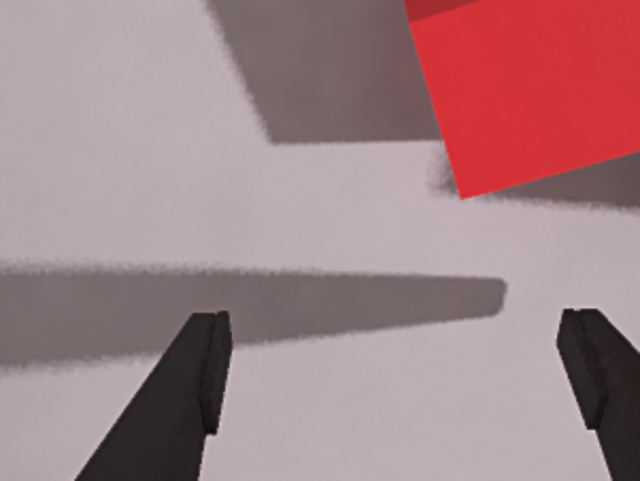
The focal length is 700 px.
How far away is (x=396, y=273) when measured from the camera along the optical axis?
0.136 meters

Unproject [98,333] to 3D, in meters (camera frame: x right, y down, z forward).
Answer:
(-0.045, 0.019, 0.147)

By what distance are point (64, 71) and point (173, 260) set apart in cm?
4.0

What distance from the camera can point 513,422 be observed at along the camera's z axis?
16.1 centimetres

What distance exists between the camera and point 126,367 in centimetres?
15.3

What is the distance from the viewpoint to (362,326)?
144 mm

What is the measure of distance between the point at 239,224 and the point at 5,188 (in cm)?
4.1

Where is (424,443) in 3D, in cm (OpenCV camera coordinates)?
(2.5, 4.7, 16.6)

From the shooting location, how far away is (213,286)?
0.456 feet

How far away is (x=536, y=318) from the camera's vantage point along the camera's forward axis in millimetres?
142

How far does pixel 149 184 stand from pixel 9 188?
2.5 cm

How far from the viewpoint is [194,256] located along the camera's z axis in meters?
0.135

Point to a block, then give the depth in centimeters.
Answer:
(583, 41), 8.8 centimeters

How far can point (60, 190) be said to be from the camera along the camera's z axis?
0.127 m
